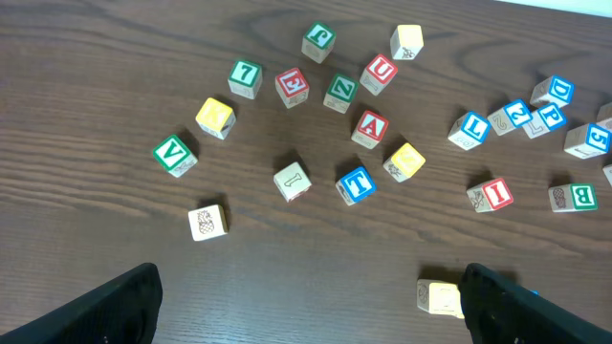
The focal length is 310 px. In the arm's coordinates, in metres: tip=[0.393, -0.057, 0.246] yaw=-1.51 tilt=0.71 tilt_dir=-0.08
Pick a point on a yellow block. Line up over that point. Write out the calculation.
Yellow block: pixel (215, 111)
Spot straight below the gripper: (279, 259)
Offset right in the picture ≈ -0.075 m
Offset up in the picture ≈ 0.156 m
Picture right, in the arm's axes = (cos(yaw), sin(yaw)) = (cos(-1.51), sin(-1.51)) = (0.061, -0.998)
Picture up, in the arm's axes = (-sin(yaw), cos(yaw)) = (0.998, 0.061)
Move = offset right × picture right + offset up × picture up = -0.075 × (0.061, -0.998) + 0.156 × (0.998, 0.061) = (0.151, 0.084) m
Target = tip + move = (0.393, -0.057) + (0.151, 0.084) = (0.544, 0.027) m
Distance to move = √(0.151² + 0.084²) = 0.173 m
Lined up before the move (within 0.02 m)? 0.173 ≥ 0.02, so no
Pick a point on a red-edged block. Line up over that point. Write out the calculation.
Red-edged block: pixel (498, 195)
Spot straight below the gripper: (279, 259)
Offset right in the picture ≈ 0.242 m
Offset up in the picture ≈ 0.070 m
Picture right, in the arm's axes = (cos(yaw), sin(yaw)) = (cos(-1.51), sin(-1.51)) = (0.061, -0.998)
Picture up, in the arm's axes = (-sin(yaw), cos(yaw)) = (0.998, 0.061)
Move = offset right × picture right + offset up × picture up = 0.242 × (0.061, -0.998) + 0.070 × (0.998, 0.061) = (0.085, -0.237) m
Target = tip + move = (0.393, -0.057) + (0.085, -0.237) = (0.478, -0.294) m
Distance to move = √(0.085² + (-0.237)²) = 0.252 m
Lined up before the move (within 0.02 m)? 0.252 ≥ 0.02, so no
